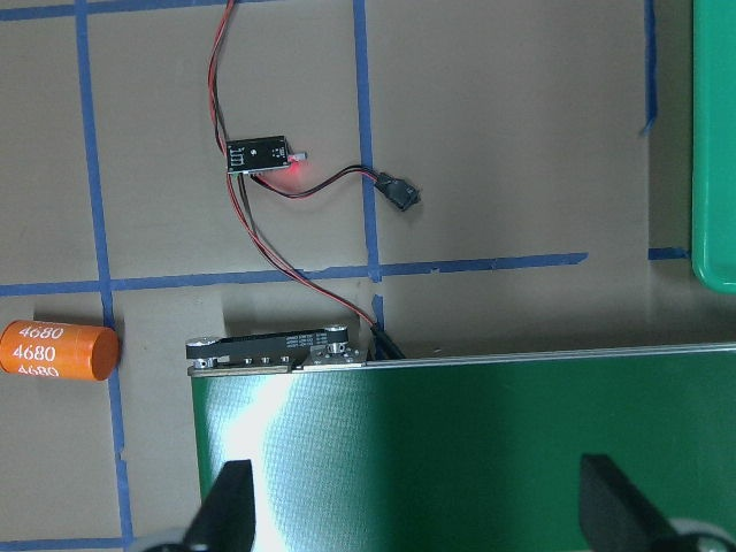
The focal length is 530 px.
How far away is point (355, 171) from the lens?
1.506 feet

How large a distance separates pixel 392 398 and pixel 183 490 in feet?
0.76

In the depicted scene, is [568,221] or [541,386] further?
[568,221]

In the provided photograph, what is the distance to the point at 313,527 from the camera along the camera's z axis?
40.4 centimetres

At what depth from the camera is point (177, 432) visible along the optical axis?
482 mm

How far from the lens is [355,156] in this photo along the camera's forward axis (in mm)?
460

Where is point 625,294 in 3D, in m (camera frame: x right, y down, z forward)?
(0.221, 0.015, 0.464)

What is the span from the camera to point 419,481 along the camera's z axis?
39.9 centimetres

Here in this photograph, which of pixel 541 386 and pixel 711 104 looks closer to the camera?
pixel 541 386

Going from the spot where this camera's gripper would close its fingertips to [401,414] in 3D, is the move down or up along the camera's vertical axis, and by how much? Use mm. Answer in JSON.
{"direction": "down", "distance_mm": 44}

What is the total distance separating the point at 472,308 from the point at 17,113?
0.43 m

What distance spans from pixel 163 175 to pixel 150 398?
200mm

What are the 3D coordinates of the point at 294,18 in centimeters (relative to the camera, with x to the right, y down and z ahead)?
(-6.5, -22.0, 45.2)

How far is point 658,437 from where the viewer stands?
39.2 cm

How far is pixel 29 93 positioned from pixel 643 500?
54.0 centimetres

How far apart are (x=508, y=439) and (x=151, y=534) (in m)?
0.34

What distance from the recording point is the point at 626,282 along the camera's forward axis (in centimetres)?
46.3

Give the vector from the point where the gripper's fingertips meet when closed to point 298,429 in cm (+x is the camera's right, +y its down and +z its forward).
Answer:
(-6.7, 5.6, 24.0)

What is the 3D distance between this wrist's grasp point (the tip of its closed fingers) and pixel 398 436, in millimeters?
245

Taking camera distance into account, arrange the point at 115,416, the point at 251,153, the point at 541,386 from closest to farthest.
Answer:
the point at 541,386 < the point at 251,153 < the point at 115,416

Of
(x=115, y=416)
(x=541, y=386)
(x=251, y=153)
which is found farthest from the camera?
(x=115, y=416)

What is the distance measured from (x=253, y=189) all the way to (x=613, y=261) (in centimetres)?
31.8

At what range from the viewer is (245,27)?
0.45 metres

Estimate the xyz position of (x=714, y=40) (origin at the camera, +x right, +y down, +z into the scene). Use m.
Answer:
(0.289, -0.200, 0.446)

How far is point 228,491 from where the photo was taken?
0.13 metres

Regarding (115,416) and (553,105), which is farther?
(115,416)

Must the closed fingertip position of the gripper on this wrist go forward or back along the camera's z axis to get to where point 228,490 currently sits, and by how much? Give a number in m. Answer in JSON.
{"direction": "back", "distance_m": 0.033}
